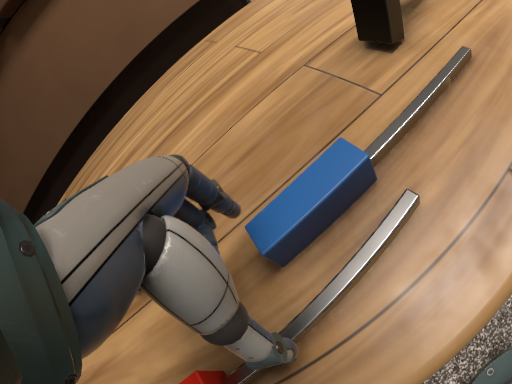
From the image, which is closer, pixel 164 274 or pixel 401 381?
pixel 164 274

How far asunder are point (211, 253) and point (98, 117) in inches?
84.75

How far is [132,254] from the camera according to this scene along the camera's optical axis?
0.215ft

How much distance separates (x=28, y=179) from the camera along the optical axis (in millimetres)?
1492

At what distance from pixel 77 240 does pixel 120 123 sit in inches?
33.79

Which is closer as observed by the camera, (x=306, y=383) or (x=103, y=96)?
(x=306, y=383)

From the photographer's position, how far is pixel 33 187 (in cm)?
154.5

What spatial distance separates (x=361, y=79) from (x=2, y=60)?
2.040m

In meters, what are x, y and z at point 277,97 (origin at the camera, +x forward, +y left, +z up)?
(0.317, -0.027, 0.120)

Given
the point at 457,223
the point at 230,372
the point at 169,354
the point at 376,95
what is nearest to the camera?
the point at 457,223

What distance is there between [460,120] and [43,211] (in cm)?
281.1

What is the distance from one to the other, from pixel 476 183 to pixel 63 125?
2037 mm

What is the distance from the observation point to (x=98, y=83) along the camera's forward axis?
1415mm

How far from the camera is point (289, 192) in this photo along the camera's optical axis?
0.186 metres

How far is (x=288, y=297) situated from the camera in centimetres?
17.8

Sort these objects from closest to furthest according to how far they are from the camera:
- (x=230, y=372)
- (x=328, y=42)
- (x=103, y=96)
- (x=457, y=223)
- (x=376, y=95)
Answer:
(x=457, y=223), (x=230, y=372), (x=376, y=95), (x=328, y=42), (x=103, y=96)

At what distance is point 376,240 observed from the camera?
0.152 m

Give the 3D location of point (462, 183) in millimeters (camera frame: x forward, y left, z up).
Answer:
(143, -144, 6)

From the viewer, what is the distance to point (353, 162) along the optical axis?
0.168 m

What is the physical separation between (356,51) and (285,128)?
144 mm

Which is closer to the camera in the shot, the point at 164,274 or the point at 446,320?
the point at 164,274

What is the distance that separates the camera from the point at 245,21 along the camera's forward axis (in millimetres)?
612

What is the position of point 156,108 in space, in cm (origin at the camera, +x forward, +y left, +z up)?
(59.6, 24.7, 20.7)
